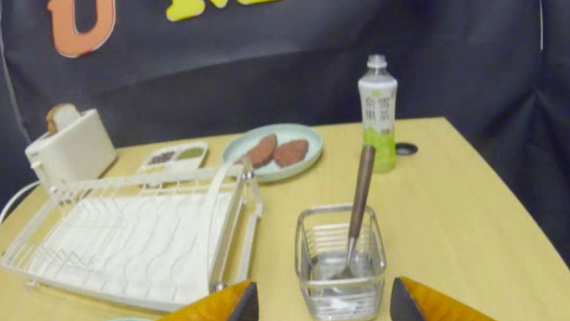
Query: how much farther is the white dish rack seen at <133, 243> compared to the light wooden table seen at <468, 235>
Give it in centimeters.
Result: 6.0 centimeters
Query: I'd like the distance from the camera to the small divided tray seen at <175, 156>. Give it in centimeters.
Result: 67.1 centimeters
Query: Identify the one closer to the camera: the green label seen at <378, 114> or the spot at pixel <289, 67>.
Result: the green label seen at <378, 114>
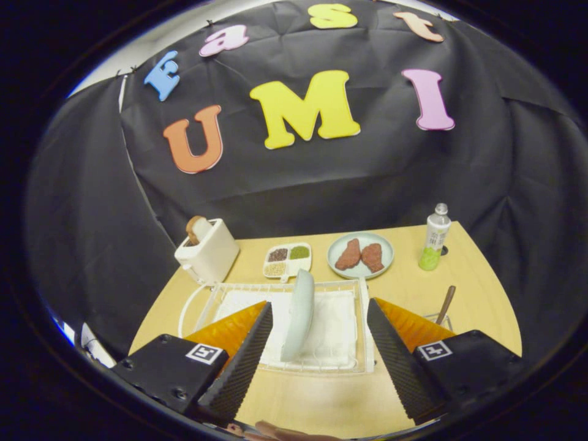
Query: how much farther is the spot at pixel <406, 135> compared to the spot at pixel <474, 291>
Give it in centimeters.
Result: 21.8 centimeters
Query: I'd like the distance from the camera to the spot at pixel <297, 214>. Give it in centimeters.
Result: 78.4 centimeters
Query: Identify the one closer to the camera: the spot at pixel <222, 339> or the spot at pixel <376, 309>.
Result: the spot at pixel <222, 339>
